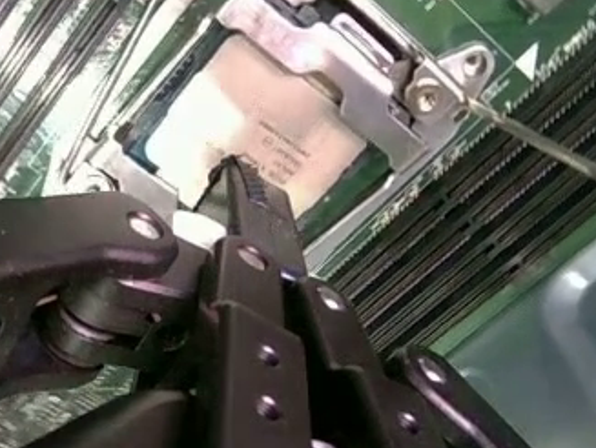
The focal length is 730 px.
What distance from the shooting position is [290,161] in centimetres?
18.1

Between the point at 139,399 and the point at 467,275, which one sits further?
the point at 467,275

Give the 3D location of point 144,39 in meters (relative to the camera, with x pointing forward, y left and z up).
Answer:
(0.168, 0.036, 0.043)

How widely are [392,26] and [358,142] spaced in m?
0.028

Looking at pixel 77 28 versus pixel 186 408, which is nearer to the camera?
pixel 186 408

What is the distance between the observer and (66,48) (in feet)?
0.546

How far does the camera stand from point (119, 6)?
0.537 feet

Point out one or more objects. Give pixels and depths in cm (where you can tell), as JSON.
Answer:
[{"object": "cpu", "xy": [250, 121], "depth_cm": 17.5}, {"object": "thin straight metal lever rod", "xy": [595, 170]}]

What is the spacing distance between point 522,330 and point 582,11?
8.6 cm

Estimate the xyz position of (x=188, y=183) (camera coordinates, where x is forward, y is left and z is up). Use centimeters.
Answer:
(18.2, 2.8, 1.0)

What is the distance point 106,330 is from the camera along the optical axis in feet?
0.362

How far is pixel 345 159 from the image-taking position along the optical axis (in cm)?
18.3

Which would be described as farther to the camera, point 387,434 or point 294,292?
point 294,292

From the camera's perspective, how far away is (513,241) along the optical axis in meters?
0.207

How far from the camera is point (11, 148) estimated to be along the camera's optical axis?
0.177 meters

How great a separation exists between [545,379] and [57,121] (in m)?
0.143

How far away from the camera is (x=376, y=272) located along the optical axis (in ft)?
0.681

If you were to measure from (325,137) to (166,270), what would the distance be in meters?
0.072
